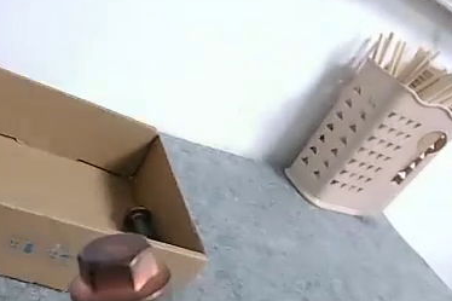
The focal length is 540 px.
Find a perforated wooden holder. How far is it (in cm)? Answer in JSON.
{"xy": [376, 139], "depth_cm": 61.8}
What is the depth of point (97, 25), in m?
0.460
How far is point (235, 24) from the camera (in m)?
0.497
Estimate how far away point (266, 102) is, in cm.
56.7
